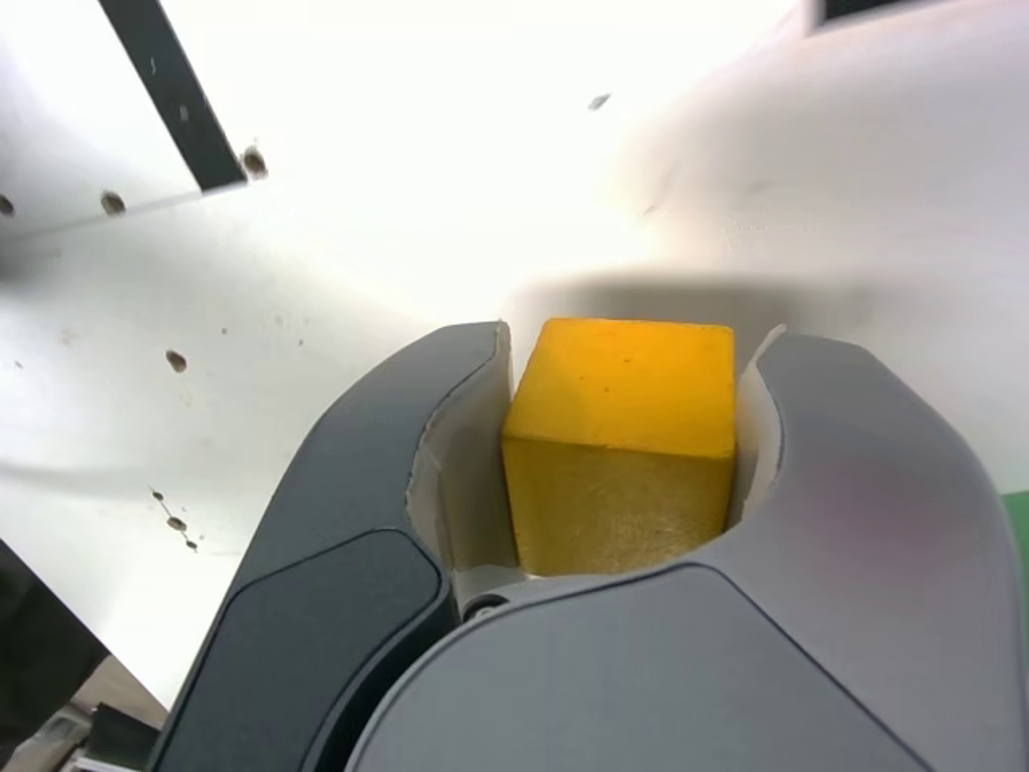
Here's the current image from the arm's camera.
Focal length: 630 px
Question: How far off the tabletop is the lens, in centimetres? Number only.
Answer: 17.9

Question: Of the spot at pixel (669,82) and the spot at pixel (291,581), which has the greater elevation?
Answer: spot at pixel (291,581)

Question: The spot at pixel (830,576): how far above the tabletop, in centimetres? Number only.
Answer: 13.4

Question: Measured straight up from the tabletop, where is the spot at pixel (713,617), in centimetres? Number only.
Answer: 14.1

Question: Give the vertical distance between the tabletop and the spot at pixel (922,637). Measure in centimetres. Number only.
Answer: 14.0

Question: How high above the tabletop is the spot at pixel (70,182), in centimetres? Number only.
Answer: 0.0

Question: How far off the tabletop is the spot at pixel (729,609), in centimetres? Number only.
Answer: 14.0

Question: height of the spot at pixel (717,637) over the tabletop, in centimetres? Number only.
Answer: 14.3

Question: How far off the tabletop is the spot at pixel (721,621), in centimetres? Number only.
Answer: 14.1

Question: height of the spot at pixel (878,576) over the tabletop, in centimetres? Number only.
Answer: 13.3

